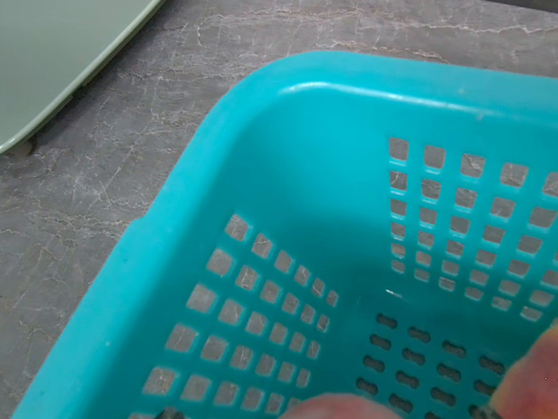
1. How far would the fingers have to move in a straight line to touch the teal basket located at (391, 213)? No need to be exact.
Approximately 0.06 meters
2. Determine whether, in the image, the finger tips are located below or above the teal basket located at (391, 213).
Below
